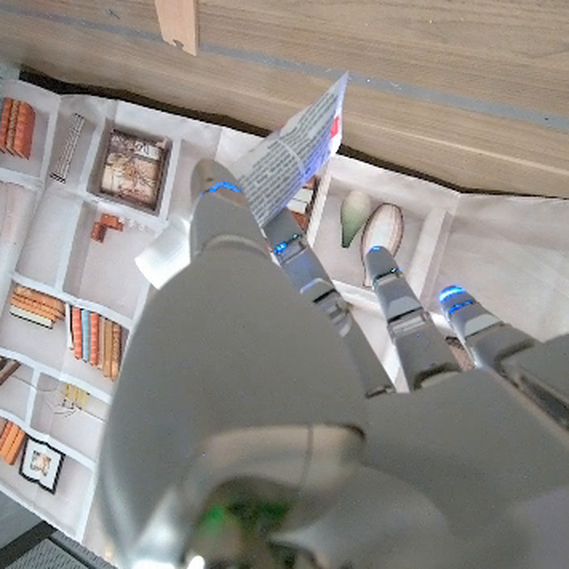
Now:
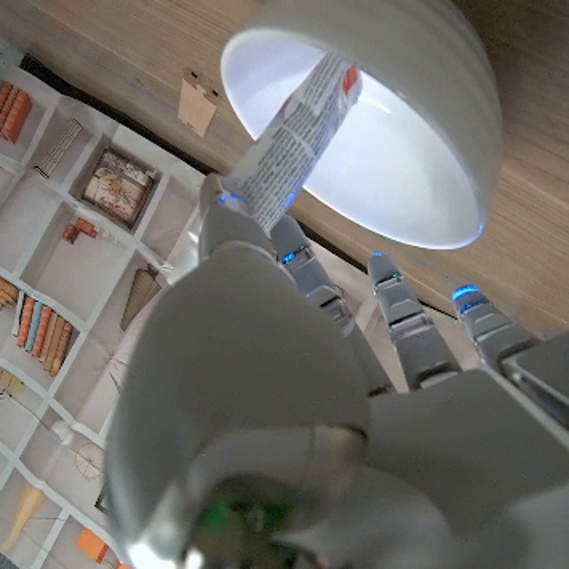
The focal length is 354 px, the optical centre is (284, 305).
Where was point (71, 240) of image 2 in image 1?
[100, 239]
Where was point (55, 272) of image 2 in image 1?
[92, 275]
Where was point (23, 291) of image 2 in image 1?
[68, 303]
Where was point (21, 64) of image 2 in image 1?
[19, 78]
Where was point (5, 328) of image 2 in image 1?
[61, 343]
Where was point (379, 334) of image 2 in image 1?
[455, 248]
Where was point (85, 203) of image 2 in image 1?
[105, 197]
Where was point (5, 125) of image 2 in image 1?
[15, 142]
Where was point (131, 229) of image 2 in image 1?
[155, 210]
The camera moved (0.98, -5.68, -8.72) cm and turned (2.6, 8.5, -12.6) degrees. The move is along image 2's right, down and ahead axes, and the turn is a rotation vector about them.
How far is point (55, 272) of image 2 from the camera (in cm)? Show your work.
Match in image 1: (92, 275)
Lens distortion: small
Without the rotation = (92, 275) rotated by (-2.6, -8.5, 12.6) degrees = (30, 238)
Disparity in y = 238 - 272 = -34 px
Pixels from centre = 238 - 305 = -67 px
Depth = (focal length × move down - pixels from centre × move ahead) / disparity = (354 × (-5.68) - (-67) × (-8.72)) / (-34) = (-2010.72 - 584.24) / (-34) = -2594.96 / (-34) = 76.3 cm
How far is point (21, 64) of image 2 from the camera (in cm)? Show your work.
Match in image 1: (19, 78)
Lens distortion: small, but non-square pixels can throw off triangulation
Depth by eye ≈ 88.4 cm
